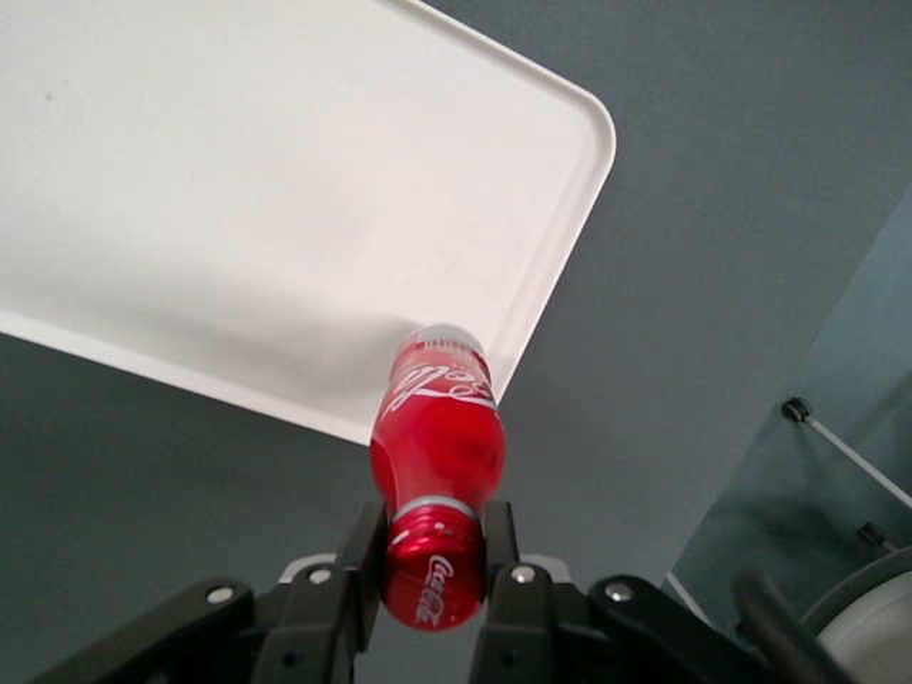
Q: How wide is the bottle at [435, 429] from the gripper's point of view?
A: approximately 0.039 metres
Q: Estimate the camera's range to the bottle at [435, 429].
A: approximately 0.165 metres
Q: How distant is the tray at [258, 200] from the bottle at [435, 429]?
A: approximately 0.214 metres
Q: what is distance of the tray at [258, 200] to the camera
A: approximately 0.314 metres
